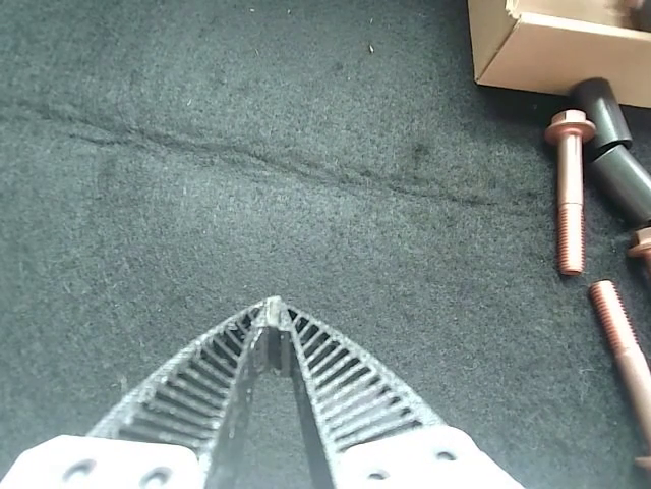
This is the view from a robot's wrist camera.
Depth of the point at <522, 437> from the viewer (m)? About 0.164 m.
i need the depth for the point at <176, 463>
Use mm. About 70 mm.
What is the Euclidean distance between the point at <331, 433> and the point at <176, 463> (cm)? About 2.7 cm.
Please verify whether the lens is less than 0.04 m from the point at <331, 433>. No.
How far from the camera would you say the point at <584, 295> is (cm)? About 18.7 cm.
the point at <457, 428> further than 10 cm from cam Yes.
